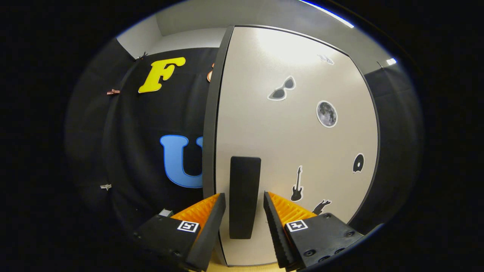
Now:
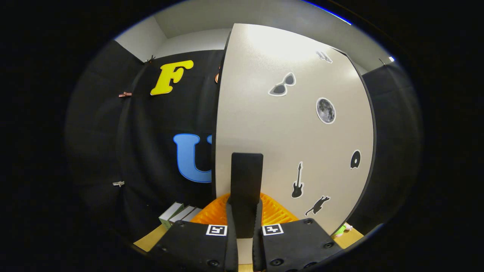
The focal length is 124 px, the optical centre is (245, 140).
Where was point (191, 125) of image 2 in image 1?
[179, 126]
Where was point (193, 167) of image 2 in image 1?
[181, 172]
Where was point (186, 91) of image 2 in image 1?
[176, 89]
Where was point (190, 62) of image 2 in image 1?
[182, 59]
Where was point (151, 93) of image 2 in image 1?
[139, 90]
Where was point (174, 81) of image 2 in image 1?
[164, 78]
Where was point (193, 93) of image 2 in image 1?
[183, 92]
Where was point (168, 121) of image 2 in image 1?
[155, 121]
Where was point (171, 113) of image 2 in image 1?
[159, 112]
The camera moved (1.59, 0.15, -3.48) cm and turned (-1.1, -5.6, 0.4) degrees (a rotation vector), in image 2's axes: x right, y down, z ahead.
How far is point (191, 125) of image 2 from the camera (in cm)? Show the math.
Same point in image 1: (179, 126)
Lens distortion: too large to triangulate
Depth ≈ 59.7 cm
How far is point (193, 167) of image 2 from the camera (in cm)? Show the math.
Same point in image 1: (181, 172)
Lens distortion: too large to triangulate
Depth ≈ 60.2 cm
